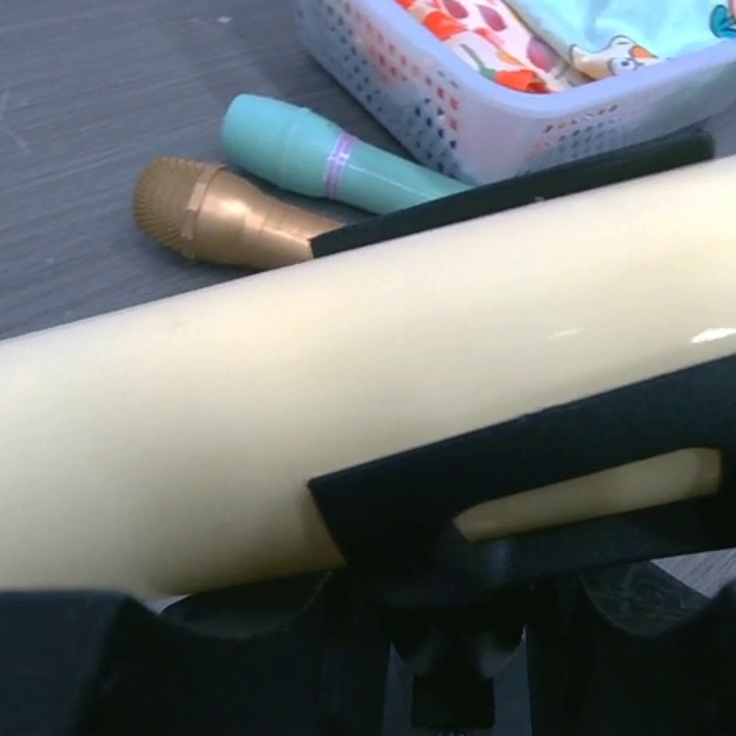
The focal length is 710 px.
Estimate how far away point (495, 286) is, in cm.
6.4
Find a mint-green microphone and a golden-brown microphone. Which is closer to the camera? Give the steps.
Mint-green microphone: at (282, 143), depth ≈ 37.4 cm
Golden-brown microphone: at (200, 208), depth ≈ 32.9 cm
Compare the depths: 32.9 < 37.4
Closer to the camera: golden-brown microphone
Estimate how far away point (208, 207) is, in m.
0.331
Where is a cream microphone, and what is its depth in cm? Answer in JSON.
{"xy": [89, 454], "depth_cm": 6.8}
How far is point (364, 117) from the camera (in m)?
0.459
